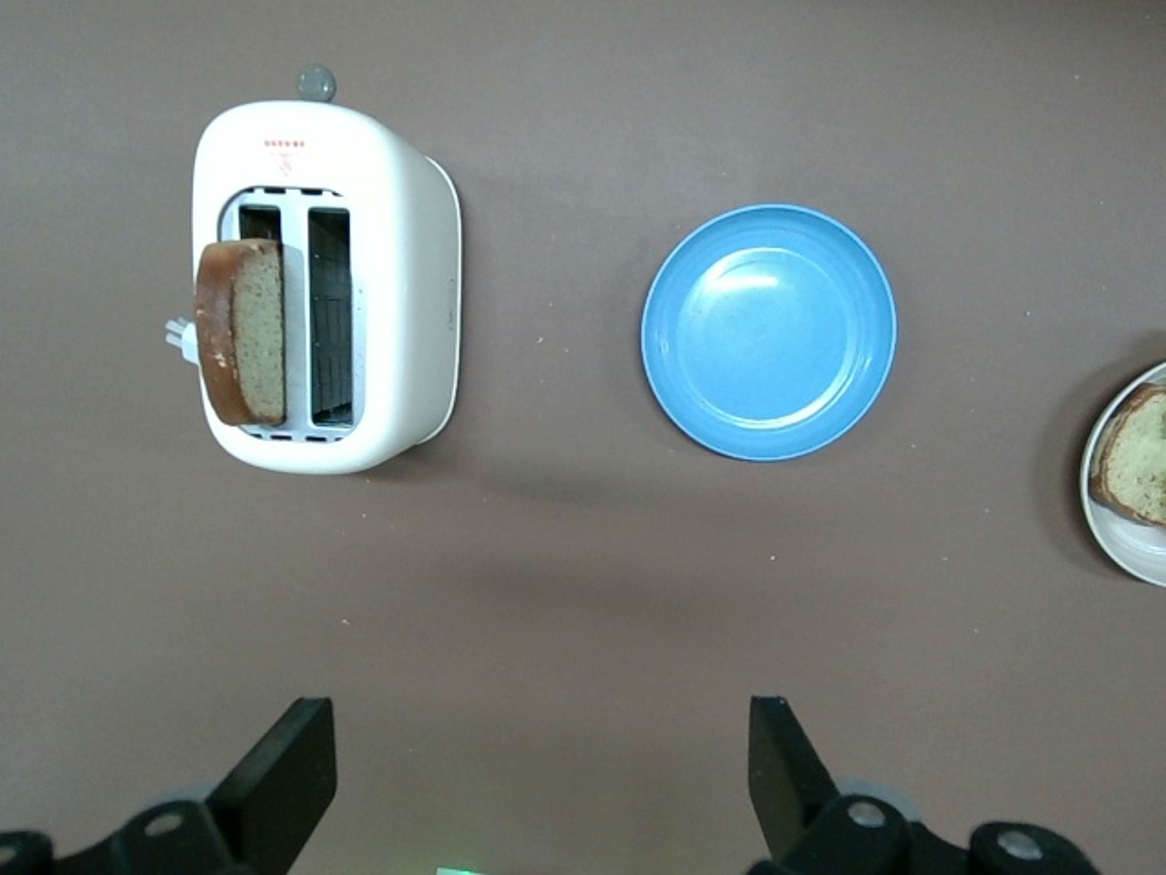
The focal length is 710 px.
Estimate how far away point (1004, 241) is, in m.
0.553
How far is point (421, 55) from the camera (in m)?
0.541
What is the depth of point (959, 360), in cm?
57.0
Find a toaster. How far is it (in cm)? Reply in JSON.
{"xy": [305, 174], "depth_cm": 40.4}
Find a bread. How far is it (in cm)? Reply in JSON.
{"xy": [241, 272], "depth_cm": 37.0}
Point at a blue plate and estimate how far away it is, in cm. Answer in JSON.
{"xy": [767, 336], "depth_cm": 56.3}
